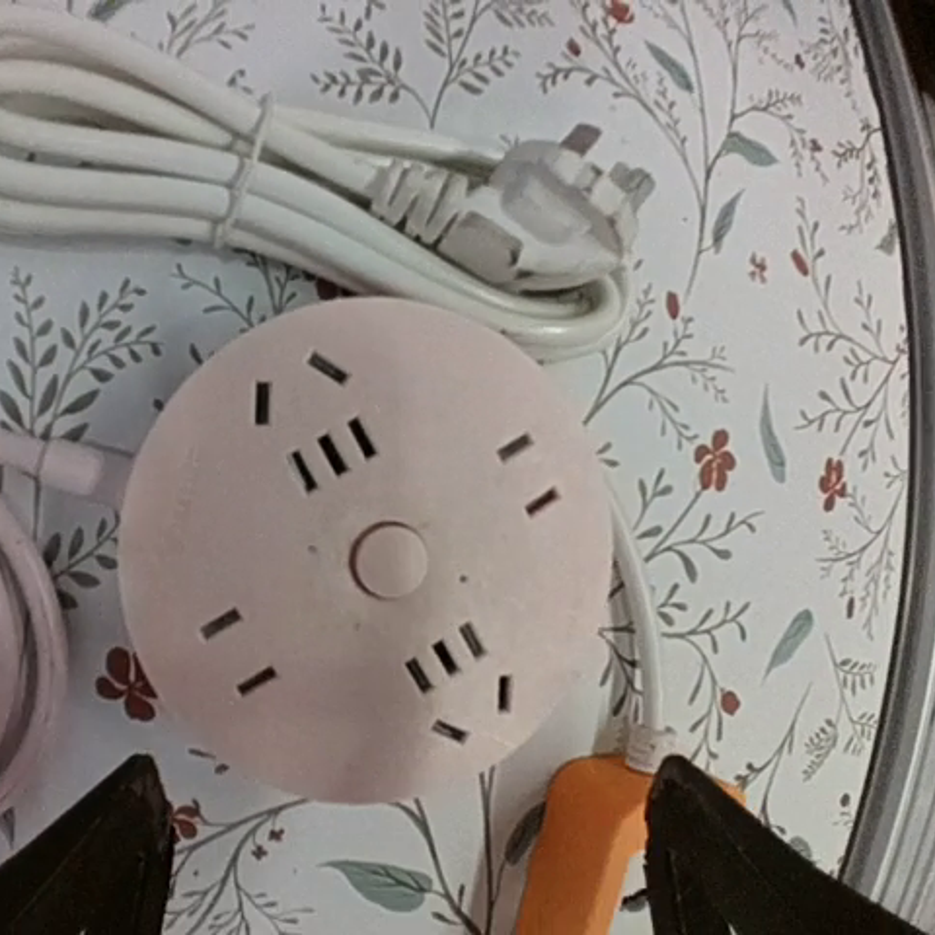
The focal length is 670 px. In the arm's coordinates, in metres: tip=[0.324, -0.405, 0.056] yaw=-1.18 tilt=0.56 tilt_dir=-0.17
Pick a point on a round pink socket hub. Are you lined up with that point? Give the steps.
Round pink socket hub: pixel (363, 556)
Going straight down, the gripper lands at: (360, 736)
Error right in the picture: about 0.001 m
Error up in the picture: about 0.035 m
Picture right, in the arm's axes = (cos(yaw), sin(yaw)) = (cos(-1.18), sin(-1.18)) = (0.381, -0.925)
Picture up, in the arm's axes = (-sin(yaw), cos(yaw)) = (0.925, 0.381)
Move = error right * picture right + error up * picture up = 0.001 * (0.381, -0.925) + 0.035 * (0.925, 0.381) = (0.033, 0.012) m
Target = tip + move = (0.324, -0.405) + (0.033, 0.012) = (0.357, -0.393) m
Length of the move = sqrt(0.033^2 + 0.012^2) = 0.035 m
Lined up (within 0.02 m)? 0.035 >= 0.02, so no
